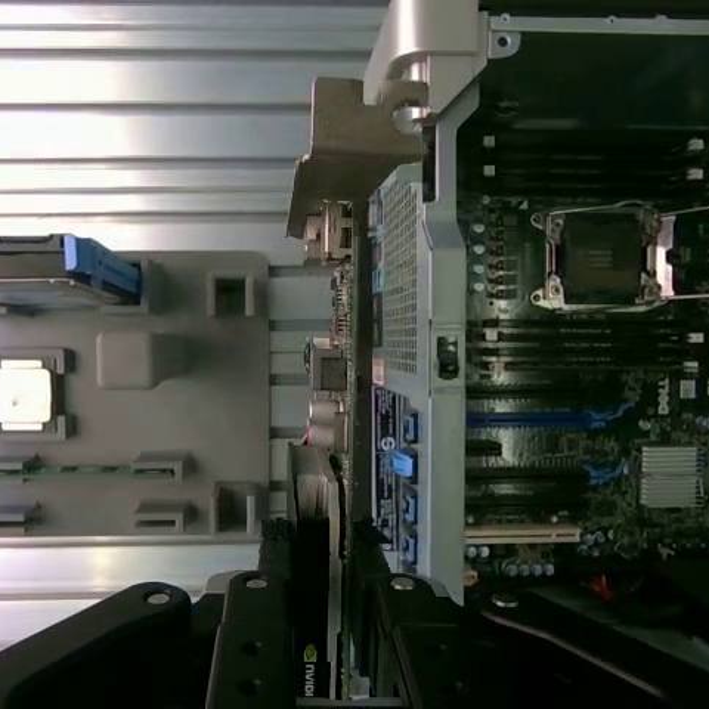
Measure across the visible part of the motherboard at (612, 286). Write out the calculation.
Actual size: about 31.1 cm
Endpoints: (612, 135), (612, 566)
Apparent size = 566 - 135 = 431 px
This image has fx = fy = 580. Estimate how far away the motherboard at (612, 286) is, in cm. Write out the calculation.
Depth = focal length * actual size / apparent size = 580 * 31.1 / 431 = 41.9 cm
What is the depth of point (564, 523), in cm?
42.0
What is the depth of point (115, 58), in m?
0.423
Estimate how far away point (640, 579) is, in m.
0.398
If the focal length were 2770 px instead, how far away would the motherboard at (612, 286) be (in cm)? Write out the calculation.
Depth = focal length * actual size / apparent size = 2770 * 31.1 / 431 = 199.9 cm
